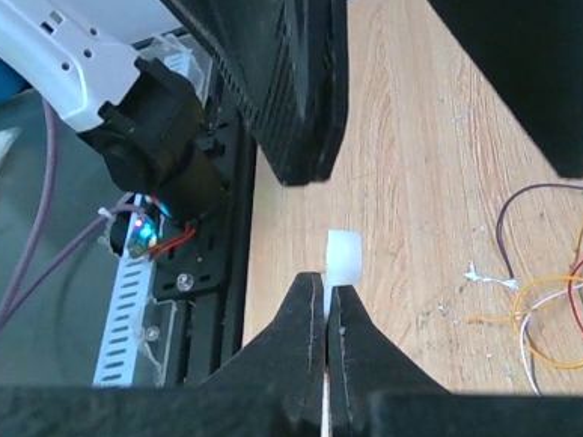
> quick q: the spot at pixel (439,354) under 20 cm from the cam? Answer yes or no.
No
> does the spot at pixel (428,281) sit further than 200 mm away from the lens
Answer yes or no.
Yes
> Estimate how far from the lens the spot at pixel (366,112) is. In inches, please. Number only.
22.0
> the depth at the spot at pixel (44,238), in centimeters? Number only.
63.9
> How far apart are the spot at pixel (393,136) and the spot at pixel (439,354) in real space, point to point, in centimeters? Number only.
21.3
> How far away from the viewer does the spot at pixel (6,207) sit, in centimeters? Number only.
69.9
